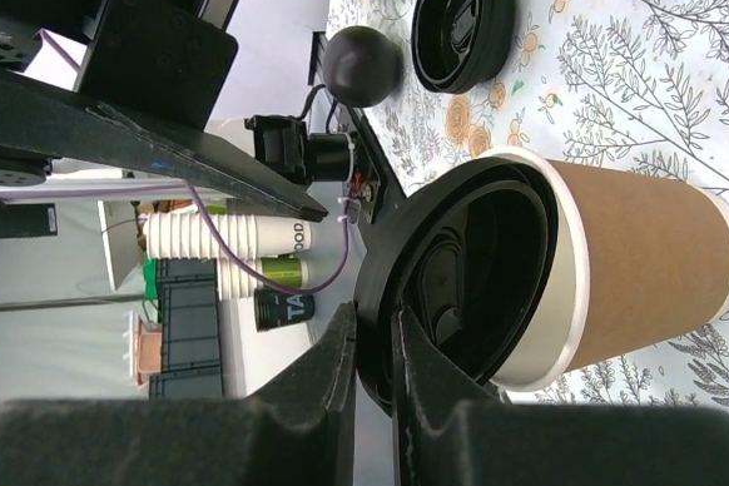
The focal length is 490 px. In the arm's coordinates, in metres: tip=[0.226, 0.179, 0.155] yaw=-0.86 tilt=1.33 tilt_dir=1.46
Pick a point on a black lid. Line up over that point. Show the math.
Black lid: at (464, 276)
Spot straight below the gripper: (714, 286)
Offset right in the picture ≈ -0.016 m
Offset up in the picture ≈ 0.007 m
Picture right, in the arm's axes = (cos(yaw), sin(yaw)) = (cos(-0.86), sin(-0.86)) = (0.652, -0.758)
Picture up, in the arm's axes = (-sin(yaw), cos(yaw)) = (0.758, 0.652)
Move = offset right × picture right + offset up × picture up = -0.016 × (0.652, -0.758) + 0.007 × (0.758, 0.652) = (-0.005, 0.017) m
New position = tip + move = (0.226, 0.179) + (-0.005, 0.017) = (0.221, 0.196) m
Distance to move = √((-0.005)² + 0.017²) = 0.018 m
Lined up to begin with (within 0.02 m)? 0.018 < 0.02, so yes
